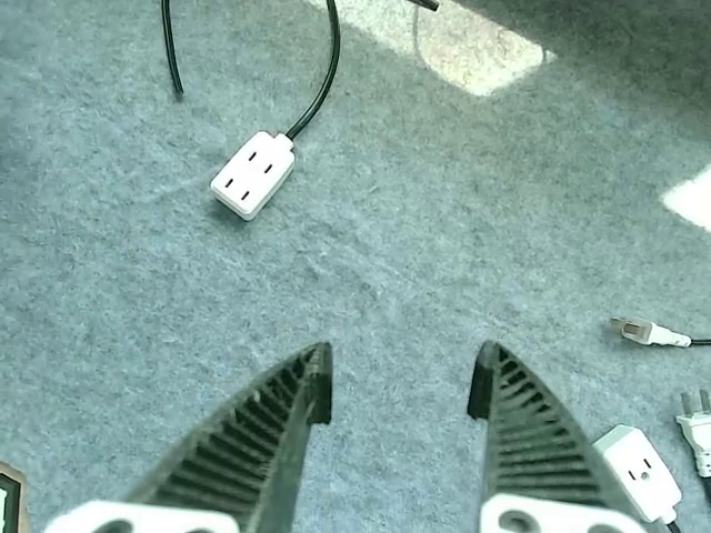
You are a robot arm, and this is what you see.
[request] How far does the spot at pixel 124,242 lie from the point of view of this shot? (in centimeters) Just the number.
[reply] 30.7
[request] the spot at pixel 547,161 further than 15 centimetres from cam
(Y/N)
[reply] Y
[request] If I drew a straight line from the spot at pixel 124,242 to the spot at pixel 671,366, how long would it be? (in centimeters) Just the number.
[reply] 35.3
